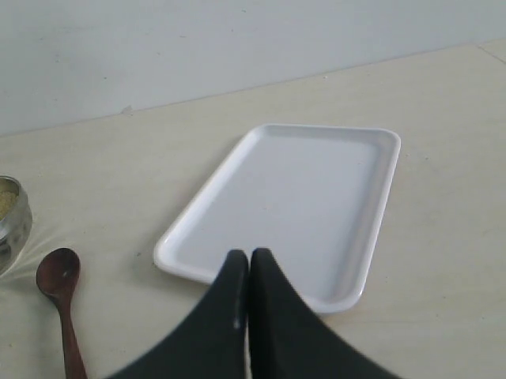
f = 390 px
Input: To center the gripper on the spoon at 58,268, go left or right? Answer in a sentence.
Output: To grasp the spoon at 58,268, the jaws have to slide left.
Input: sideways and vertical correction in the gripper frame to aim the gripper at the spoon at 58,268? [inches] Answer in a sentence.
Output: The gripper should go 7 inches to the left and 6 inches down.
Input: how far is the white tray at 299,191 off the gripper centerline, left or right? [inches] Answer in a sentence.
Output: In the left-right direction, the white tray at 299,191 is displaced from the claw by 2 inches to the right.
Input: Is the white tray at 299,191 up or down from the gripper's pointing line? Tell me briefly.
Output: It's down in the gripper's frame.
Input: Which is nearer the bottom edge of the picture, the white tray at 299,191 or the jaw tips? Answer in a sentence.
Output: The jaw tips are nearer the bottom of the picture than the white tray at 299,191.
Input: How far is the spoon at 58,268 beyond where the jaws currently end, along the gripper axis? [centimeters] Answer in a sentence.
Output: The gripper's remaining advance to be level with the spoon at 58,268 is 23 centimeters.
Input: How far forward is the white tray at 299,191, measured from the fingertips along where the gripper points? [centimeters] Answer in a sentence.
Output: Moving straight along its axis, the tool tip reaches the level of the white tray at 299,191 after 29 centimeters.
